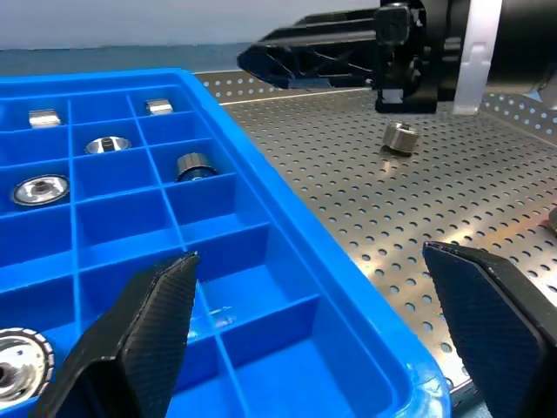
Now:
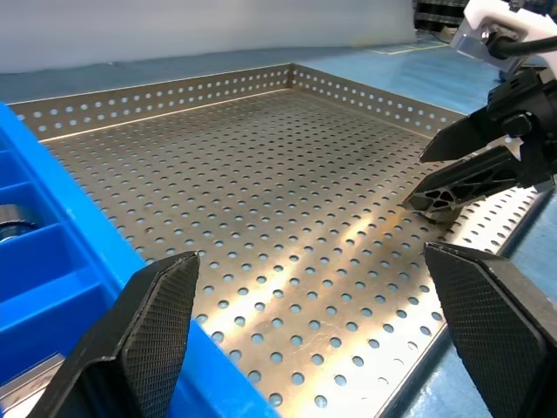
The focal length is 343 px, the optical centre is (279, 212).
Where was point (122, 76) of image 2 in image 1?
hidden
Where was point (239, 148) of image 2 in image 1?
[367, 135]
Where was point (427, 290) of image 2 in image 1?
hidden
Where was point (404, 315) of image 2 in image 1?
hidden
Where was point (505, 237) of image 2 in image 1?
out of view
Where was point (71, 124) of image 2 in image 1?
[227, 95]
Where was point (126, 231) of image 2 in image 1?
hidden
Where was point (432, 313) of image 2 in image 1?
hidden
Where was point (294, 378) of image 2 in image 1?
hidden
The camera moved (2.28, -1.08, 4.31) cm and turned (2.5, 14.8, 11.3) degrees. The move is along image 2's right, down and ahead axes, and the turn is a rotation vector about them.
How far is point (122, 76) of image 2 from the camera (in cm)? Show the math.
Same point in image 1: hidden, so can't triangulate
Depth ≈ 52.5 cm
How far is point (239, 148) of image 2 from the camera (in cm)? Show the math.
Same point in image 1: (367, 135)
Lens distortion: small
With the camera's turn undone = (367, 135) rotated by (-2.5, -14.8, -11.3) degrees = (262, 146)
Disparity in x = 262 - 239 = 23 px
Pixels from centre = 262 - 279 = -17 px
Depth = (focal length * move right - pixels from centre * move ahead) / disparity = (343 * 2.28 - (-17) * 4.31) / 23 = (782.04 - (-73.27)) / 23 = 855.31 / 23 = 37.2 cm
